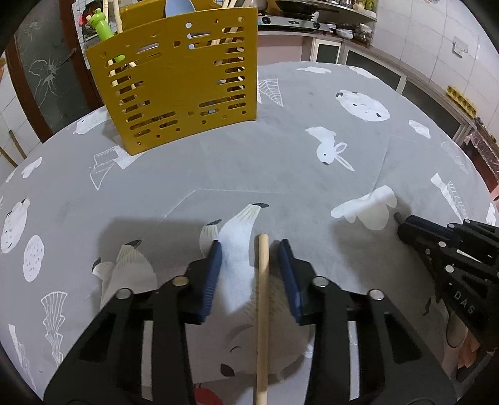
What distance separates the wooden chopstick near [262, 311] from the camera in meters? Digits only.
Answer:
0.100
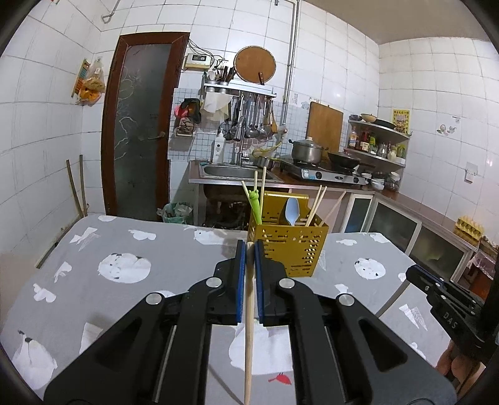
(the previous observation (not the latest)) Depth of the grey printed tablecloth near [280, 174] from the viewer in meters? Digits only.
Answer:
0.160
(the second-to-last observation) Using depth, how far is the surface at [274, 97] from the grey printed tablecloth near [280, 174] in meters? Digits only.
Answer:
0.138
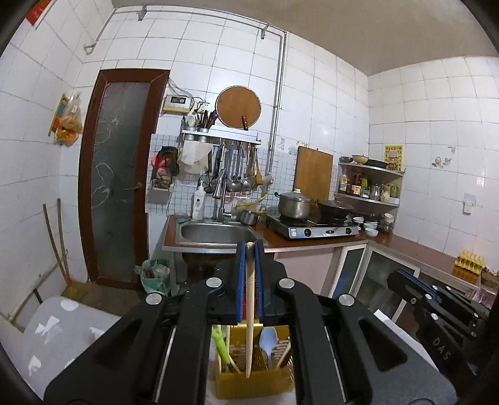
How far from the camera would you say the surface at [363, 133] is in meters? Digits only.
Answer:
1.946
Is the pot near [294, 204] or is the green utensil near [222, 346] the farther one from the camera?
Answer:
pot
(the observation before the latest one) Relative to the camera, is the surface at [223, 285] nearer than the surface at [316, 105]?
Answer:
yes
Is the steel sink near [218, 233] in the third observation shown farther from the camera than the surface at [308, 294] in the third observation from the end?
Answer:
yes
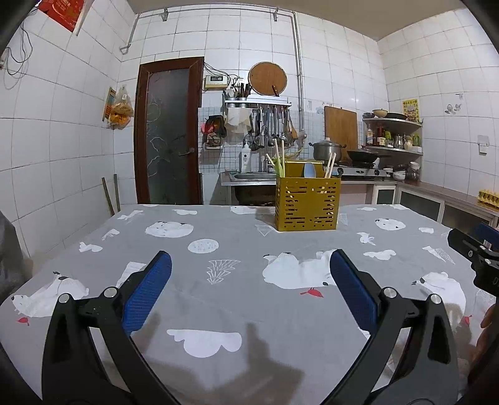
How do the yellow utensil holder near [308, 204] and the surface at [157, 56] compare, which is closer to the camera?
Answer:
yellow utensil holder near [308, 204]
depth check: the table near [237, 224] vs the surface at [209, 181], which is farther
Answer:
surface at [209, 181]
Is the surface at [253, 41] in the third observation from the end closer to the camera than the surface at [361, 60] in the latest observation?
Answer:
yes
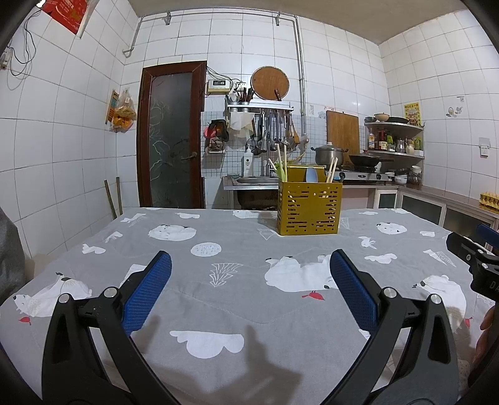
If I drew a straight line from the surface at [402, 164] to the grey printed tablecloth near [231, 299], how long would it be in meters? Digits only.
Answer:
2.436
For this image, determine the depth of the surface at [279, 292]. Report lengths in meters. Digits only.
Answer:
0.246
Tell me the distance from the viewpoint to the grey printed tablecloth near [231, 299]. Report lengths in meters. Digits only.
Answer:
0.231
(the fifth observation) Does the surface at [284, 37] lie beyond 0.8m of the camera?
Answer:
yes
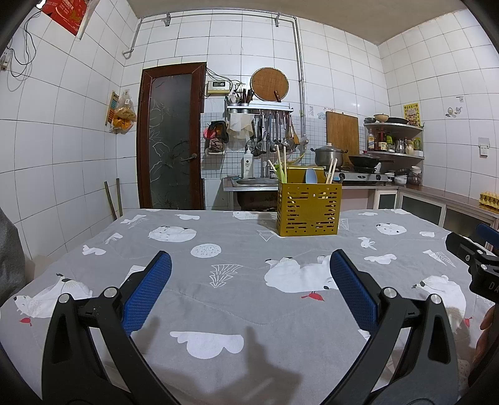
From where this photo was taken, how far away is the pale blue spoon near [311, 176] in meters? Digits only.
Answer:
0.493
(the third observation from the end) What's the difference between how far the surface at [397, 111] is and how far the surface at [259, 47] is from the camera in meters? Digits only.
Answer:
0.225
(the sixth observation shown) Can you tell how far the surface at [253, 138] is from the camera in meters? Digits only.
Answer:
1.633
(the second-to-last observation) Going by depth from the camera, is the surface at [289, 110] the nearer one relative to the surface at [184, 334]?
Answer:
no
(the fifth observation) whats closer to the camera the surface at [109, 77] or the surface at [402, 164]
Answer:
surface at [109, 77]
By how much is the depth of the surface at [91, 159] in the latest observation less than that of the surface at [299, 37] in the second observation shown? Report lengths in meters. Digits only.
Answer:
0.219
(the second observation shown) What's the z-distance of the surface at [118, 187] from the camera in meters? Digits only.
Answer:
1.430
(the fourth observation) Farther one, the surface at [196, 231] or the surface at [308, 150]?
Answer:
surface at [308, 150]
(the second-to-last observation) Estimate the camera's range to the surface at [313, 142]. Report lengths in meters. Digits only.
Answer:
1.761
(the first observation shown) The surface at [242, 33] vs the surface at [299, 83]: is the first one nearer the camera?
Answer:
yes
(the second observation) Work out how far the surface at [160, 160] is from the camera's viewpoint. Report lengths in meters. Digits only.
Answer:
1.454
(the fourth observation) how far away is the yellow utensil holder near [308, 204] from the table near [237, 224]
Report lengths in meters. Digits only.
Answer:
0.178
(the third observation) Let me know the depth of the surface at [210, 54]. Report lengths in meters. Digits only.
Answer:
1.254
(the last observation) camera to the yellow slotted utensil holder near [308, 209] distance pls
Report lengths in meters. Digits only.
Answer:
0.441
